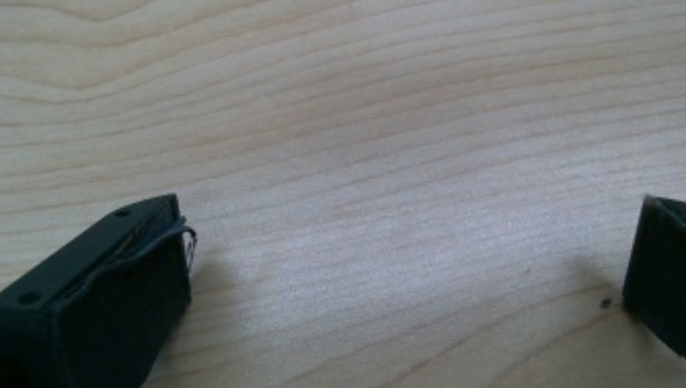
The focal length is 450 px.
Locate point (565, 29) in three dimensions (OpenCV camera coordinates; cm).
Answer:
(7.9, -5.8, 15.5)

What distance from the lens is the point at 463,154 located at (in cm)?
13.0

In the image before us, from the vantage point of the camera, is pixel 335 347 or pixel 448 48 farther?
pixel 448 48

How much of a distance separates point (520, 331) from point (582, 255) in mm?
27

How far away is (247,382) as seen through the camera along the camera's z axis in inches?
4.29

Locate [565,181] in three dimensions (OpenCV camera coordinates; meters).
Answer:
(0.064, -0.004, 0.126)

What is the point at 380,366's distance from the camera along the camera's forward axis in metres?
0.108

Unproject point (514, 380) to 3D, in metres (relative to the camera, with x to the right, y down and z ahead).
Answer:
(0.042, 0.046, 0.105)

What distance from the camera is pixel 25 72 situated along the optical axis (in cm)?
14.9

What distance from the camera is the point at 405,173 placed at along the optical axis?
5.06 inches

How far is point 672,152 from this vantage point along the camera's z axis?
0.421ft

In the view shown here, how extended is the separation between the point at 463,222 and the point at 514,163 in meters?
0.025

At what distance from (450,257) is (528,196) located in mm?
30

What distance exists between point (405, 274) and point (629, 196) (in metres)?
0.068

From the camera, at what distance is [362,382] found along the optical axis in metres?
0.107

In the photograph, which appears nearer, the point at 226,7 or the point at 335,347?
the point at 335,347

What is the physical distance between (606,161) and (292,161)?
0.303ft

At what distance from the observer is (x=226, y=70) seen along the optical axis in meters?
0.147

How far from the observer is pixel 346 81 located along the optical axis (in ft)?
0.471

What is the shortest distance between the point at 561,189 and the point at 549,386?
53 millimetres
